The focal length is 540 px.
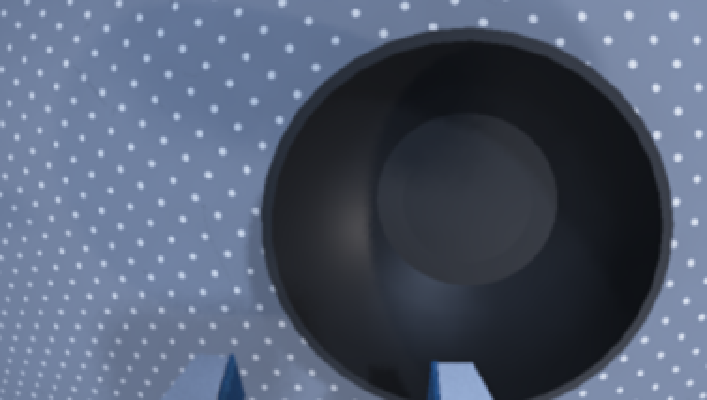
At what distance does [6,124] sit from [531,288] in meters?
0.215

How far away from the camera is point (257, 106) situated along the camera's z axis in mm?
170

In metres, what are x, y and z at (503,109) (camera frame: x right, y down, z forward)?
(0.043, -0.026, 0.149)

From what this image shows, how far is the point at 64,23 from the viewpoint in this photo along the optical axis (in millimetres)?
174

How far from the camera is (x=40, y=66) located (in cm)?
18.2

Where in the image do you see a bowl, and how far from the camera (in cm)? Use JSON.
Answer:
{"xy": [467, 218], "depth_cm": 16.4}

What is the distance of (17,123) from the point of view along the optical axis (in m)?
0.192

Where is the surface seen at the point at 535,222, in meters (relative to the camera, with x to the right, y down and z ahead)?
(0.056, 0.006, 0.159)

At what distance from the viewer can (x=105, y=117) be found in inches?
7.19

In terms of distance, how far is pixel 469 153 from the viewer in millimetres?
157

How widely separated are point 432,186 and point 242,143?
6.4cm

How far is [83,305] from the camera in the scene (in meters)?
0.213

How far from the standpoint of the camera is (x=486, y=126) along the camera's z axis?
6.05 inches
